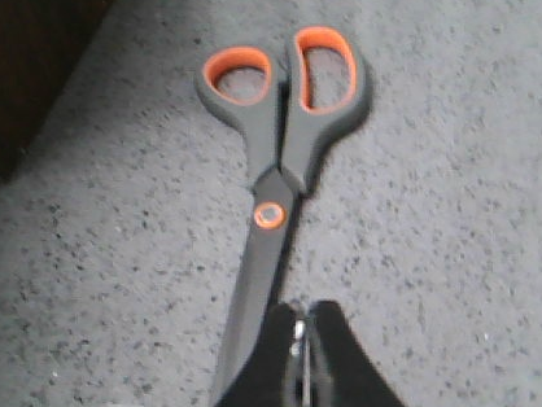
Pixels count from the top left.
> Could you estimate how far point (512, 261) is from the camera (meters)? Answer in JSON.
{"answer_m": 0.215}
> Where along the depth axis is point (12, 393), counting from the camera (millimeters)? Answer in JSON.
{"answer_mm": 209}
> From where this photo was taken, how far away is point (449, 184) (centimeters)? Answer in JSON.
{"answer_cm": 24.2}
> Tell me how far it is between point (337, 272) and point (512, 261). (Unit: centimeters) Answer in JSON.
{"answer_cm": 6.0}
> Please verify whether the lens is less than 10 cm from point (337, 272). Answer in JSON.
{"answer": false}
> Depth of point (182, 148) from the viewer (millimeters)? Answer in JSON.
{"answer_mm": 276}
